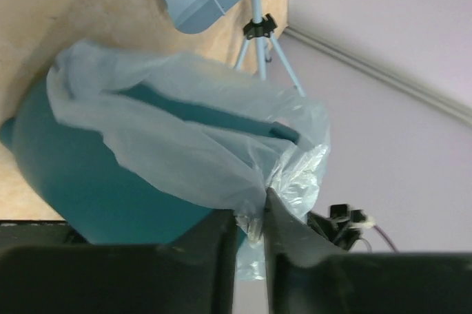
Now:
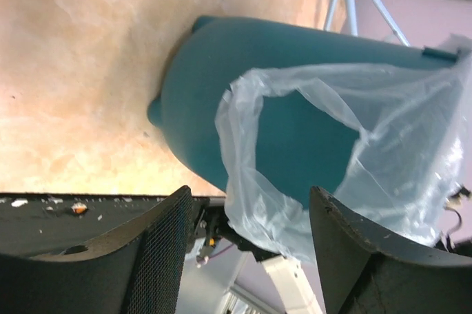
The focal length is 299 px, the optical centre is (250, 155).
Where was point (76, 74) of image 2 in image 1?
out of view
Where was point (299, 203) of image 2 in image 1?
hidden
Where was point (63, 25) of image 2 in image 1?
out of view
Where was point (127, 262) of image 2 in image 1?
on the gripper
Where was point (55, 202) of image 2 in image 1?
out of view
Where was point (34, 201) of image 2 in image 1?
out of view
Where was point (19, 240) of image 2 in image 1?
out of view
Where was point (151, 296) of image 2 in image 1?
on the gripper
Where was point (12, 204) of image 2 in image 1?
out of view
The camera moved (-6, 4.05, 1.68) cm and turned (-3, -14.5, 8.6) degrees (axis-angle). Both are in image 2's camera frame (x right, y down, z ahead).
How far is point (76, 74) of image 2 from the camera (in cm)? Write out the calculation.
Same point in image 1: out of view, so can't triangulate
Estimated depth ≈ 25.2 cm
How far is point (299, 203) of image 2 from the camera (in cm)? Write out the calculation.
Same point in image 1: hidden, so can't triangulate
Estimated depth ≈ 23.6 cm
